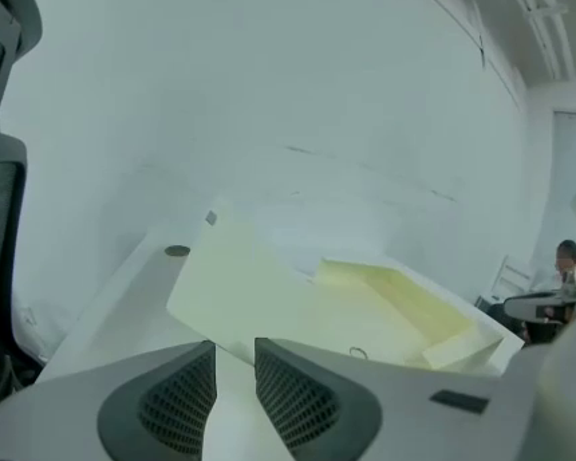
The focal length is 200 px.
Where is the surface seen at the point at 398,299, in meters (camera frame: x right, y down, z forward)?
(0.249, 0.147, 0.429)

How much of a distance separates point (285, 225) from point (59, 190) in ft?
2.46

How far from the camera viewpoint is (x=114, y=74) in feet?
1.19

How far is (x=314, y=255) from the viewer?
66.9 cm

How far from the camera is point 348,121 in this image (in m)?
0.67

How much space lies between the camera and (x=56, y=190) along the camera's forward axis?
0.36 metres

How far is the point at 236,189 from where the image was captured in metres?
0.58

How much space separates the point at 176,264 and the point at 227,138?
0.38 metres

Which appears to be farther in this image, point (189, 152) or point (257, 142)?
point (257, 142)

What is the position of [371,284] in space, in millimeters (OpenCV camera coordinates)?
(205, 127, 483)

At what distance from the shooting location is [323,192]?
27.30 inches

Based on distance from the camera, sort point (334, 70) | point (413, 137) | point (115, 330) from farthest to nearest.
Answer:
point (413, 137) → point (334, 70) → point (115, 330)

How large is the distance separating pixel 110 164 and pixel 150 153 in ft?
0.42

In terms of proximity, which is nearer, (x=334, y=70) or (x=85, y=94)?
(x=85, y=94)

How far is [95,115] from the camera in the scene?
37.2 cm

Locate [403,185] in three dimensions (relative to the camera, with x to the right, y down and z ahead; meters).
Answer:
(0.484, -0.185, 0.823)

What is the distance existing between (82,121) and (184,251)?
0.51 metres

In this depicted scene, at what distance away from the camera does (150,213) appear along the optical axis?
50.2cm

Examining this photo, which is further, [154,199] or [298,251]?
[298,251]

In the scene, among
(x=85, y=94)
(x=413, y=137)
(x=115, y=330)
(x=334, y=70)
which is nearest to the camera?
(x=115, y=330)

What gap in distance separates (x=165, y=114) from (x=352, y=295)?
67.1 cm

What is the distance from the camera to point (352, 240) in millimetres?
792

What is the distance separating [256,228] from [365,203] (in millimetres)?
421
